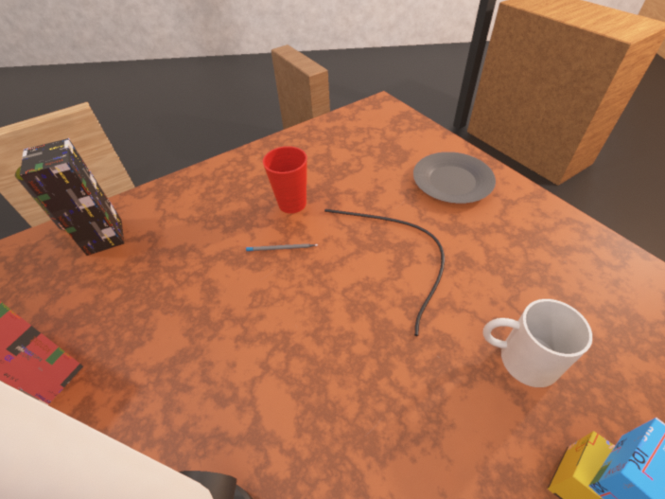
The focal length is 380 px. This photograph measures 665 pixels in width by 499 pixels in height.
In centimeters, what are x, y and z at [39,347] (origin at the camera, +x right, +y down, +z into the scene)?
(-37.3, 12.3, 49.4)

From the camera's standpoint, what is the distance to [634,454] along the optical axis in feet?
1.13

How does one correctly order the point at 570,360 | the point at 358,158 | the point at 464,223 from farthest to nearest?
the point at 358,158 > the point at 464,223 > the point at 570,360

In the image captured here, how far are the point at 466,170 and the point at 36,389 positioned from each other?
2.686 ft

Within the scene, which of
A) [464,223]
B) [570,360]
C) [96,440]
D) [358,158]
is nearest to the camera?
[96,440]

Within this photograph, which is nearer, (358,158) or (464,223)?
(464,223)

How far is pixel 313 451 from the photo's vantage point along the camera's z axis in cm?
48.1

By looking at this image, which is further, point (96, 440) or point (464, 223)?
point (464, 223)

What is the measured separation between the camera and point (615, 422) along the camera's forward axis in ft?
1.59

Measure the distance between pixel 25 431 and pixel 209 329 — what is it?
436 mm

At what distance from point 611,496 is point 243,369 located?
1.439 feet

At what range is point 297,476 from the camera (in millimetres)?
464

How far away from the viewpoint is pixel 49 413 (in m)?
0.19

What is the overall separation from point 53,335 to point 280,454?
0.41m

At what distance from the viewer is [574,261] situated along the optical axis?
64.8 centimetres

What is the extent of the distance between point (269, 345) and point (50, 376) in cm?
29.1

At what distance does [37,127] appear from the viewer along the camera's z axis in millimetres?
1577

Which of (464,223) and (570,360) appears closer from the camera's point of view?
(570,360)

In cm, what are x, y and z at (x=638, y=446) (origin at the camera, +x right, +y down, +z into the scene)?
(27.8, 17.8, 34.7)

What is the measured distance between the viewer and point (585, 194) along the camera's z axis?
182.8 cm

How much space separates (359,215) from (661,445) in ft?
1.71

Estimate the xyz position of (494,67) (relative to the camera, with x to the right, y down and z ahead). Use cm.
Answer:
(80.8, -90.7, 186.7)

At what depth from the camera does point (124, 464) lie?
231 mm
